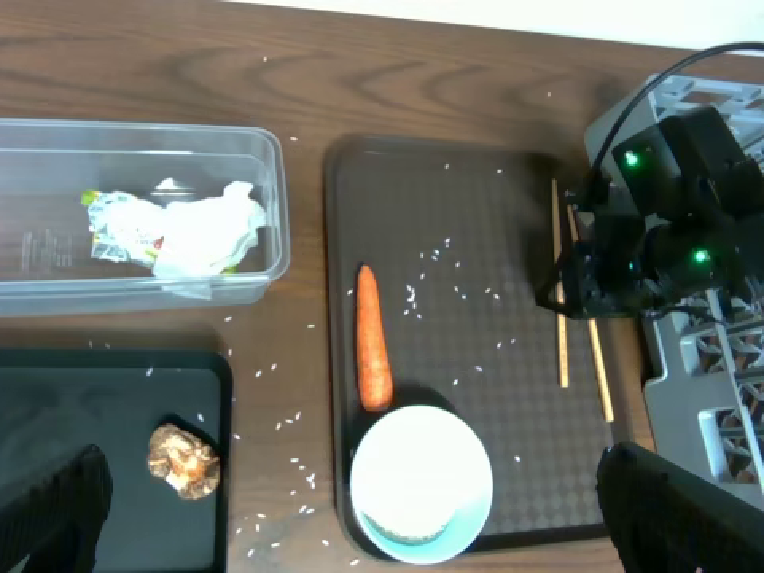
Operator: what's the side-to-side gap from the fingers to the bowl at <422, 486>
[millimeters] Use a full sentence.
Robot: To be in line with the bowl at <422, 486>, the fingertips should slide 56 mm to the right.
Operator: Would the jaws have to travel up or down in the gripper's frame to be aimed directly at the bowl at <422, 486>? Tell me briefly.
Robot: Go down.
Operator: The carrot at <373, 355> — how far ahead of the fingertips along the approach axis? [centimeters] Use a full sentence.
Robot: Counting only the direction the gripper points, the carrot at <373, 355> is ahead of the jaw tips by 32 cm.
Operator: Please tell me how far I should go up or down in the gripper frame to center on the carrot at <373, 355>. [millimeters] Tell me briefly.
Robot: You'd move 185 mm down.
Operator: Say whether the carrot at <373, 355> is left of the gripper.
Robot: No.
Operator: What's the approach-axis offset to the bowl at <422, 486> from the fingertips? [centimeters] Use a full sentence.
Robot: Along the tool axis, the bowl at <422, 486> sits beyond the tool tip by 25 cm.
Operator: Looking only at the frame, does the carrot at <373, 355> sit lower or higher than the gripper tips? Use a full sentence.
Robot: In the frame, the carrot at <373, 355> appears higher than the gripper tips.
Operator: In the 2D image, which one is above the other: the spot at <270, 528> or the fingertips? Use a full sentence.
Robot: The fingertips appear above the spot at <270, 528> in the 2D image.
